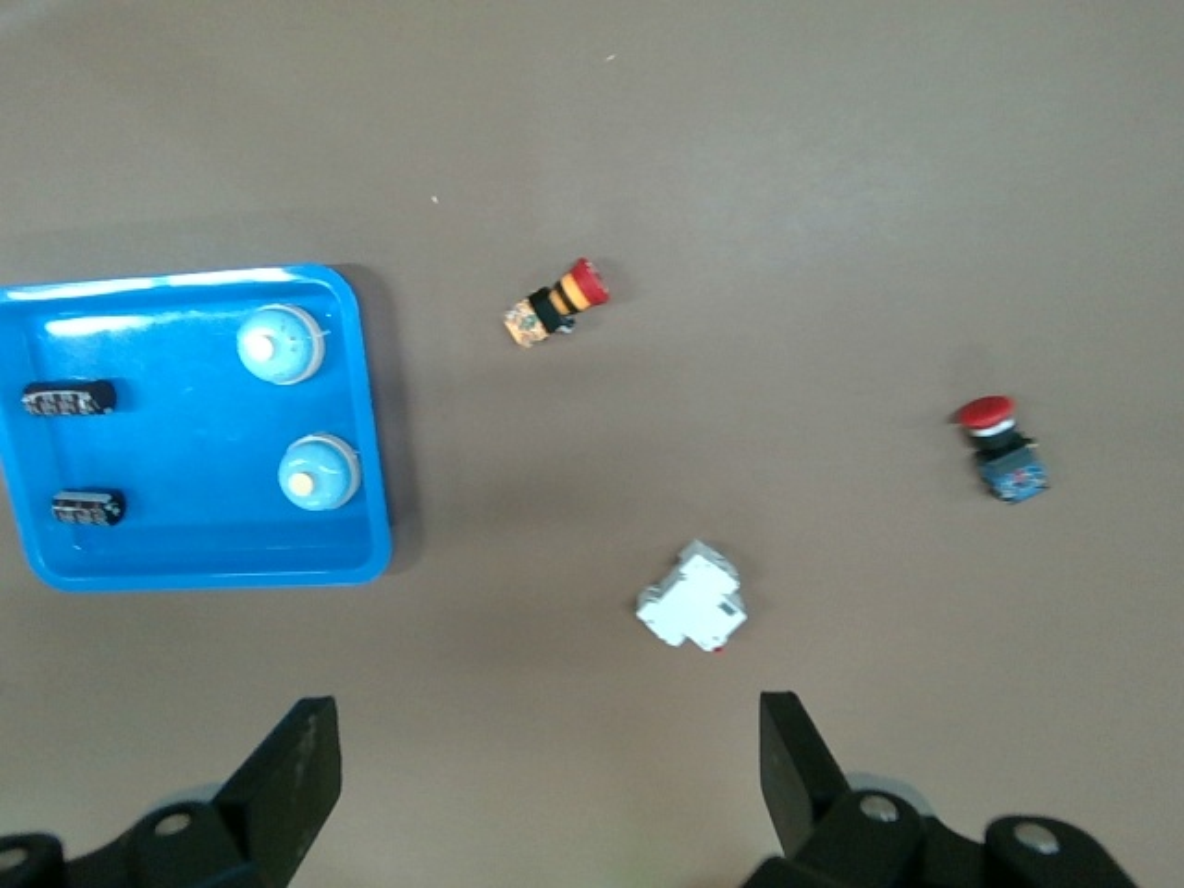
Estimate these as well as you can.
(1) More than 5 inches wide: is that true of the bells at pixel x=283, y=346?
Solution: no
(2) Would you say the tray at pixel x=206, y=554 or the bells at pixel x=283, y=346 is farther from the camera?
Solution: The tray, by depth.
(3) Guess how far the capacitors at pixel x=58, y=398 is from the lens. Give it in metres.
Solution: It's roughly 0.580 metres from the lens.
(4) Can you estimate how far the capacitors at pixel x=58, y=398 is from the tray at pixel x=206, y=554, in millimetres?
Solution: Straight line: 172 millimetres.
